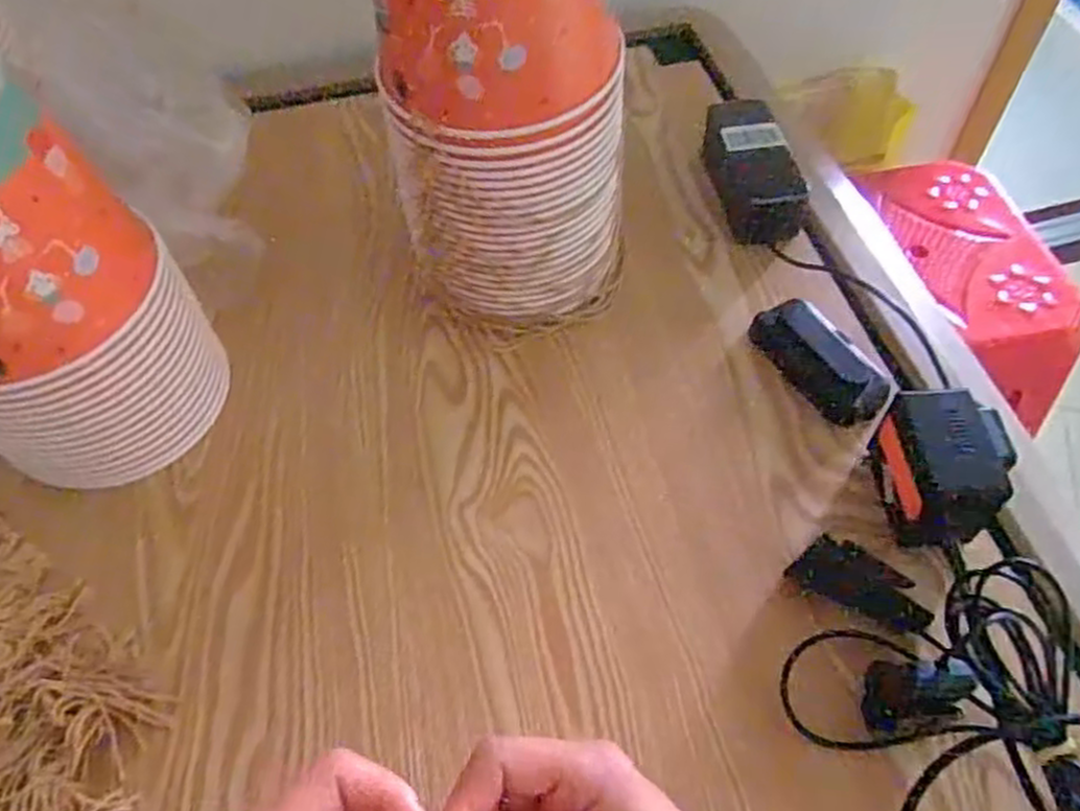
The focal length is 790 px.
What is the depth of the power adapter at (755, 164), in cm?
68.0
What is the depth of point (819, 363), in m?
0.565
